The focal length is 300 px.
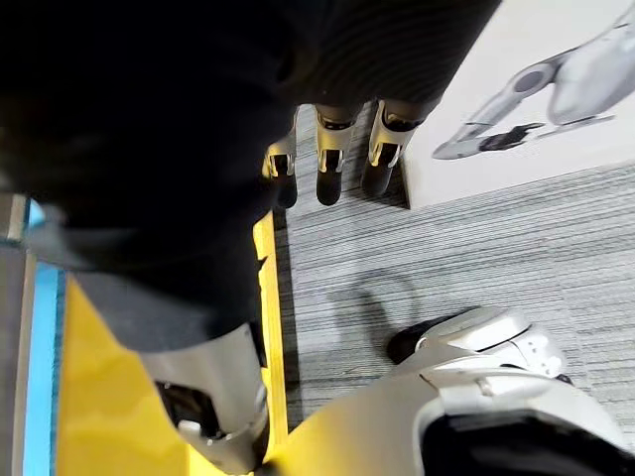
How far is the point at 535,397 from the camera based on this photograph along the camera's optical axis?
0.326 ft

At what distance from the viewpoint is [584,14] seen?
8.28 inches

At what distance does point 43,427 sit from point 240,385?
0.98 meters

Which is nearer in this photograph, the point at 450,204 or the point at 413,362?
the point at 413,362

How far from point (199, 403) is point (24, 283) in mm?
967

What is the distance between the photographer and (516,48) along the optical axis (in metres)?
0.24

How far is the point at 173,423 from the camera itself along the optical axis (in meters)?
0.07

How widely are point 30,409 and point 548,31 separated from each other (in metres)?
1.11

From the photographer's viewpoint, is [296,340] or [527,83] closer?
[527,83]

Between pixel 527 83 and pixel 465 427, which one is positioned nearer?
pixel 465 427

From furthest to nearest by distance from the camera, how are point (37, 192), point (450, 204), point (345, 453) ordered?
1. point (450, 204)
2. point (345, 453)
3. point (37, 192)

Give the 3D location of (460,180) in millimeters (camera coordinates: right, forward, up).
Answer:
(239, 466, 106)

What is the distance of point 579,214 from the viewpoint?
1.523 feet

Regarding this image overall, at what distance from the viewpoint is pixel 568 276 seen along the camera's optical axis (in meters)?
0.46

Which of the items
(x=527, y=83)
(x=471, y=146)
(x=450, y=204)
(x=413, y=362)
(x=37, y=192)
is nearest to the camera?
(x=37, y=192)

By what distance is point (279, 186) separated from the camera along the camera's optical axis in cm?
14.3

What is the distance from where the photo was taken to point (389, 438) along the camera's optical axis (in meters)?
0.09

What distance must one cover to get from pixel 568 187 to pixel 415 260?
0.26 metres

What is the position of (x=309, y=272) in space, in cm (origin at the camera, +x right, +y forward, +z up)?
(0.1, 62.5, -4.9)

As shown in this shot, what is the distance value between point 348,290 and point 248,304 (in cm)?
53.4

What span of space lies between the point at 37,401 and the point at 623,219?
4.061 ft

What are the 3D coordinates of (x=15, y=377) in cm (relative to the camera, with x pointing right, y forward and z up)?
(-68.7, 68.1, -30.2)

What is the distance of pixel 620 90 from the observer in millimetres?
293
